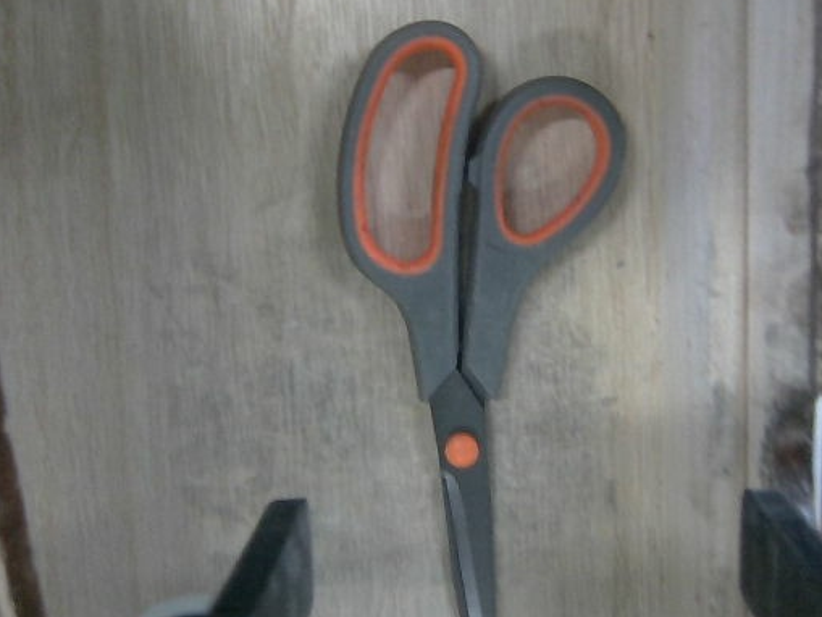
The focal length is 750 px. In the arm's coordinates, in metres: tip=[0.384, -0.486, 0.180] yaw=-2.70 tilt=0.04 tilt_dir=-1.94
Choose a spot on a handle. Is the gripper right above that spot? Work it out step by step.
Handle: pixel (417, 91)
Where the gripper would land: (501, 423)
Gap right in the picture ≈ -0.021 m
Gap up in the picture ≈ 0.097 m
Picture right, in the arm's axes = (cos(yaw), sin(yaw)) = (cos(-2.70), sin(-2.70)) = (-0.904, -0.427)
Picture up, in the arm's axes = (-sin(yaw), cos(yaw)) = (0.427, -0.904)
Move = gap right · picture right + gap up · picture up = -0.021 · (-0.904, -0.427) + 0.097 · (0.427, -0.904) = (0.060, -0.079) m
Target = tip + move = (0.384, -0.486) + (0.060, -0.079) = (0.444, -0.565) m
Distance to move = √(0.060² + (-0.079)²) = 0.099 m
Lined up (within 0.02 m)? 0.099 ≥ 0.02, so no
